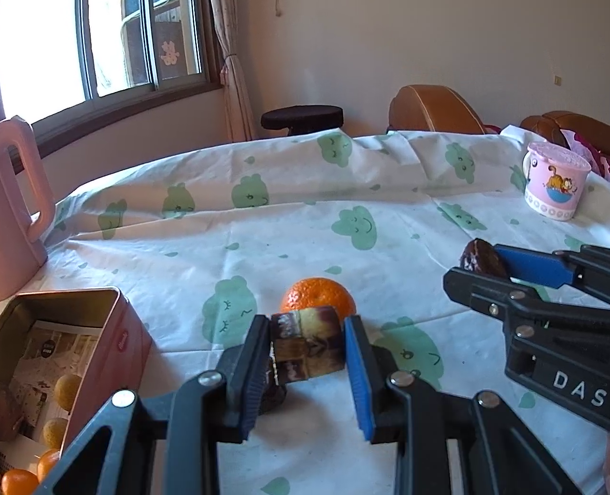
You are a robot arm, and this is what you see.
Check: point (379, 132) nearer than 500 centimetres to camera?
yep
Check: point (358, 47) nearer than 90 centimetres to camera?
nope
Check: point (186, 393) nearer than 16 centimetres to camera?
yep
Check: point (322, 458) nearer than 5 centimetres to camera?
nope
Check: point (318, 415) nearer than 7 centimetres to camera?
nope
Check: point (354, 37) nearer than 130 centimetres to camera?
nope
